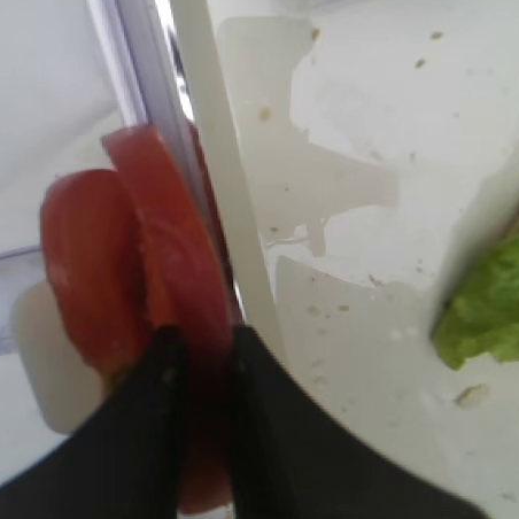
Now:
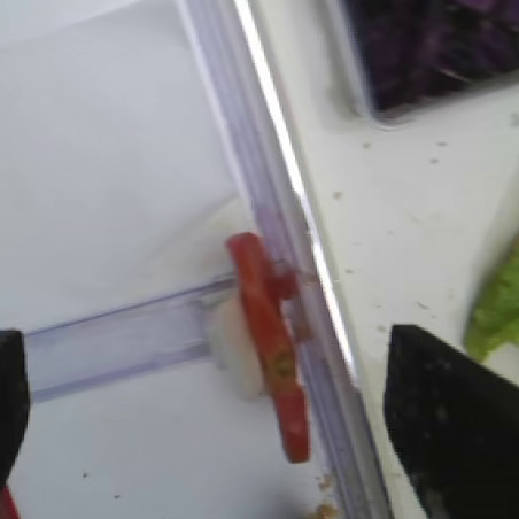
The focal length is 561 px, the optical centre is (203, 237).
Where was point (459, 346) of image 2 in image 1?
[424, 343]
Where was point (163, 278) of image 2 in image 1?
[6, 225]
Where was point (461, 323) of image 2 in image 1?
[429, 311]
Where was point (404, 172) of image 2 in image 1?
[368, 81]
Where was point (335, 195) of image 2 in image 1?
[262, 114]
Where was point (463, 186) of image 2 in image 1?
[458, 108]
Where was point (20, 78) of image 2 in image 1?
out of view
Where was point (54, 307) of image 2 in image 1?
out of view
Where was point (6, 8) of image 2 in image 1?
out of view
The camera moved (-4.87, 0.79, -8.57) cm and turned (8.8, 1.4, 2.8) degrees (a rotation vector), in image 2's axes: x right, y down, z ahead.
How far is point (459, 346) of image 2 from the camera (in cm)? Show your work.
Same point in image 1: (424, 343)
Lens distortion: small
Without the rotation = (424, 343) rotated by (-8.8, -1.4, -2.8) degrees = (424, 423)
Disparity in y = 423 - 346 = 77 px
Pixels from centre = 423 - 237 = 186 px
Depth = (focal length * move down - pixels from centre * move ahead) / disparity = (561 * 0.79 - 186 * (-8.57)) / 77 = (443.19 - (-1594.02)) / 77 = 2037.21 / 77 = 26.5 cm
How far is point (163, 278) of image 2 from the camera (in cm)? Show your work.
Same point in image 1: (6, 225)
Lens distortion: small
Without the rotation = (6, 225) rotated by (-8.8, -1.4, -2.8) degrees = (-10, 322)
Disparity in x = -10 - 163 = -173 px
Pixels from centre = -10 - 203 = -213 px
Depth = (focal length * move right - pixels from centre * move ahead) / disparity = (561 * (-4.87) - (-213) * (-8.57)) / (-173) = (-2732.07 - 1825.41) / (-173) = -4557.48 / (-173) = 26.3 cm
